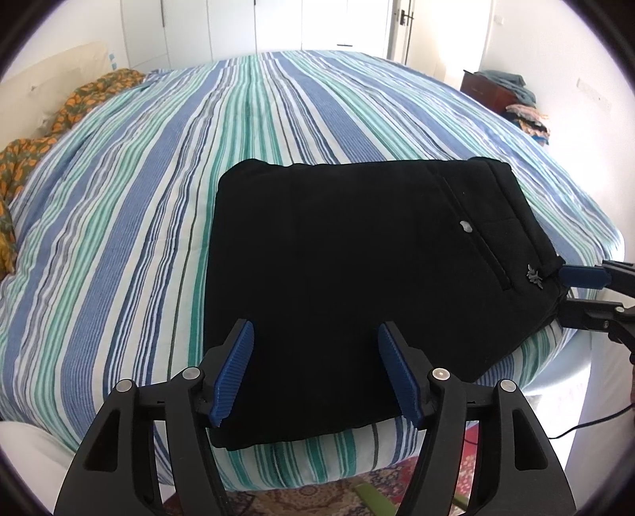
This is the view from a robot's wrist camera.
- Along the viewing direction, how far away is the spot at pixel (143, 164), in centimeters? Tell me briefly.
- Approximately 30.7 cm.
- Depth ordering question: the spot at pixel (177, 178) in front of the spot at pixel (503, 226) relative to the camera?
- No.
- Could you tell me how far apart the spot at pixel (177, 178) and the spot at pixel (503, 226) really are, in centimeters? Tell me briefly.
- Best guess: 37.9 cm.
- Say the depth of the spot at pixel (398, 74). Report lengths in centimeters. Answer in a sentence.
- It's roughly 72.6 cm from the lens.
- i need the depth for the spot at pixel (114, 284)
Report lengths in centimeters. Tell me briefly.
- Around 17.7 cm.
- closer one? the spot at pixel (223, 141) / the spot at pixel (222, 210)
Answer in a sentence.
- I'd say the spot at pixel (222, 210).
